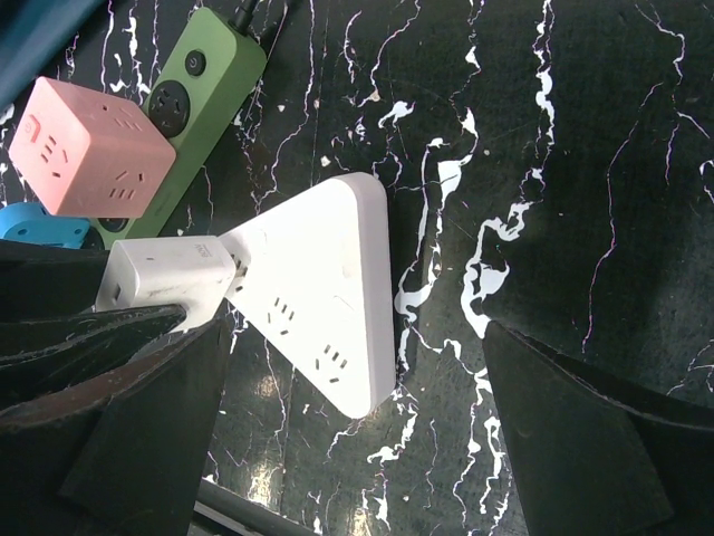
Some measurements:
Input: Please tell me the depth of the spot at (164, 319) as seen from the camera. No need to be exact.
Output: 22 cm
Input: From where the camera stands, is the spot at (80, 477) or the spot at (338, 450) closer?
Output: the spot at (80, 477)
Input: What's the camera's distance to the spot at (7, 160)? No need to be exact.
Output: 43 cm
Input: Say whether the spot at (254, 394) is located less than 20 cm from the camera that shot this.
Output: no
